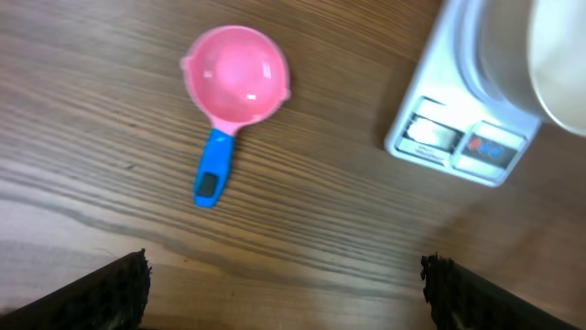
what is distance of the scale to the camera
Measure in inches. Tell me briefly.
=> Around 11.5 inches.
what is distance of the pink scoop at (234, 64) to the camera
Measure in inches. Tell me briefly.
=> Around 9.4 inches.
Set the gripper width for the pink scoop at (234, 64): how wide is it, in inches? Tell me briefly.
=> 2.9 inches, roughly.
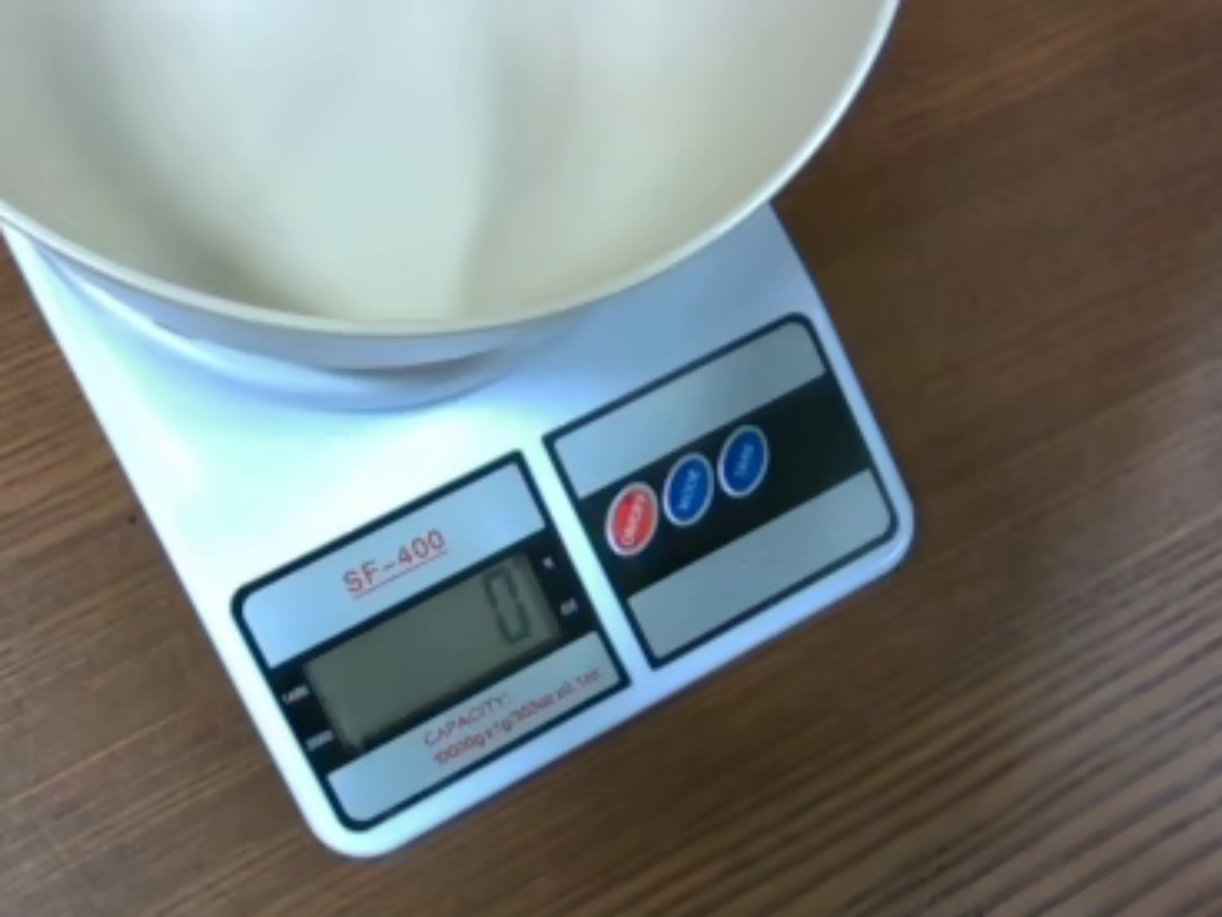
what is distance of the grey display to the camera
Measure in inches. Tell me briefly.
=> Around 8.9 inches.
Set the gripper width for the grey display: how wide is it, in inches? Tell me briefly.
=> 0.8 inches, roughly.
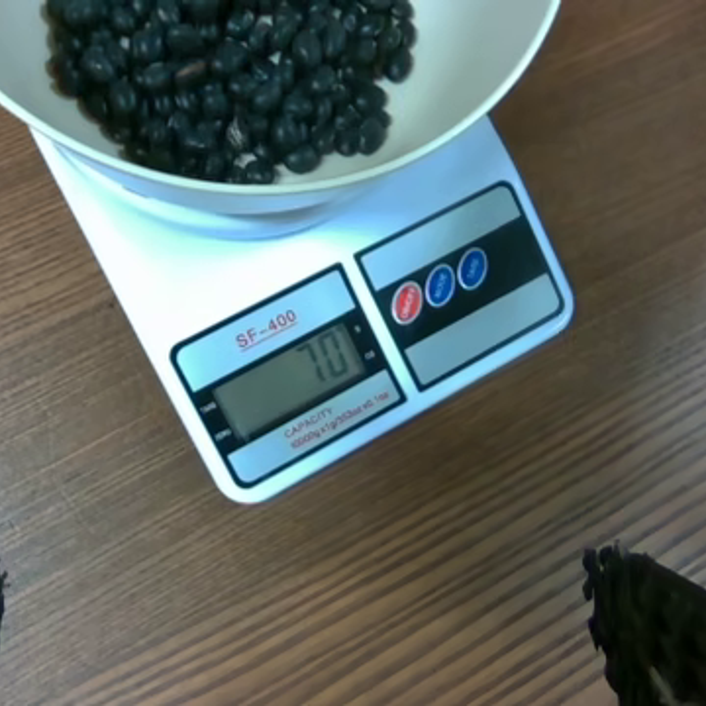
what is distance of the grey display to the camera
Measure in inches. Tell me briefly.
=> Around 8.9 inches.
